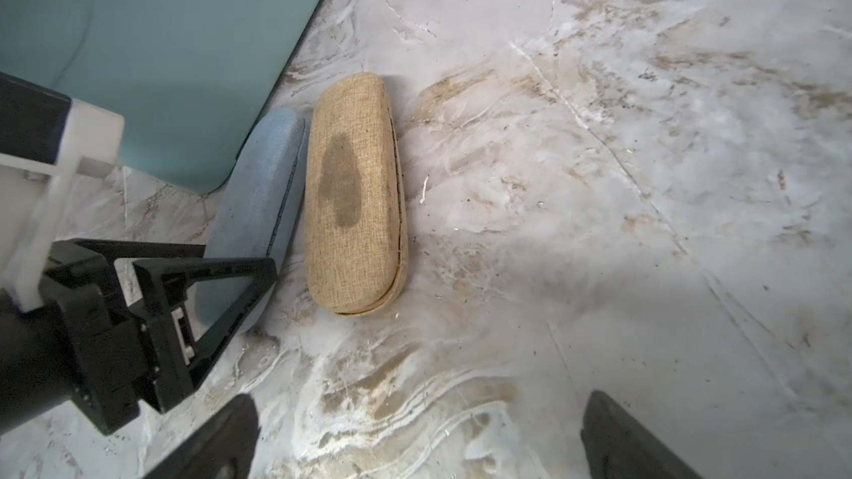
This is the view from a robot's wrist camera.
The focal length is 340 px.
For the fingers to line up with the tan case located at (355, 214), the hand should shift 39 mm left.
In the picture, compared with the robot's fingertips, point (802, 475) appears lower.
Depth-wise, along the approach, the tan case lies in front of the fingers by 115 mm.
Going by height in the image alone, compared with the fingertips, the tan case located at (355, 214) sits higher.
